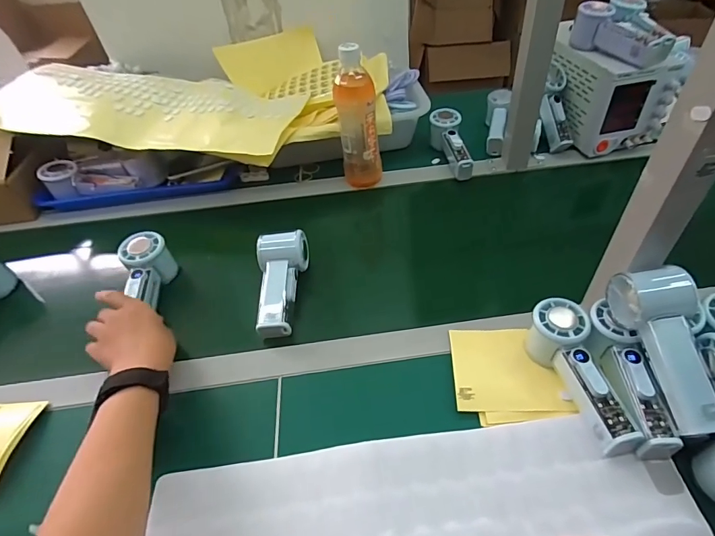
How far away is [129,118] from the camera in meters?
0.71

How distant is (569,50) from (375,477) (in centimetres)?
73.9

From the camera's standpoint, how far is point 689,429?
1.080ft

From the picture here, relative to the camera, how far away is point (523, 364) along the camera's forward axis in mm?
446

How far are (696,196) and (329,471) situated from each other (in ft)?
1.34

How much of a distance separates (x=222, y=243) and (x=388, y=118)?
15.28 inches

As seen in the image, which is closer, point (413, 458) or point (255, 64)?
point (413, 458)

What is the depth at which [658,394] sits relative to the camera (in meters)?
0.36

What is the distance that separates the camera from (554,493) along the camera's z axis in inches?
13.90

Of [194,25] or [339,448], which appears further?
[194,25]

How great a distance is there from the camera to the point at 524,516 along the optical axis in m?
0.34

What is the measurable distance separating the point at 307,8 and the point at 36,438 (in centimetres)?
80.3

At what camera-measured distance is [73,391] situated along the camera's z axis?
51.3 centimetres

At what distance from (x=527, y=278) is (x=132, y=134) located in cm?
78.6

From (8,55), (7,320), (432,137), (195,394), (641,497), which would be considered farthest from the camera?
(8,55)

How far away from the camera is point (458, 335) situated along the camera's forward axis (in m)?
0.47

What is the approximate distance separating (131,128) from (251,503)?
598mm

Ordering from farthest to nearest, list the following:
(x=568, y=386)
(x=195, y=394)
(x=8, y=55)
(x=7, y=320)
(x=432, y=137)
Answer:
(x=8, y=55)
(x=432, y=137)
(x=7, y=320)
(x=195, y=394)
(x=568, y=386)

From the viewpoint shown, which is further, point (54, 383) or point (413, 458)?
point (54, 383)

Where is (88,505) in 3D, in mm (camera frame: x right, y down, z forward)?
(-185, 165, 302)

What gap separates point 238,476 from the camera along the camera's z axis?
401 millimetres

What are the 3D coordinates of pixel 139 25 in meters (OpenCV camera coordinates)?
(-0.407, -0.460, 0.816)

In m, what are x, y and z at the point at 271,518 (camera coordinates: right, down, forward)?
(-0.074, 0.223, 0.372)
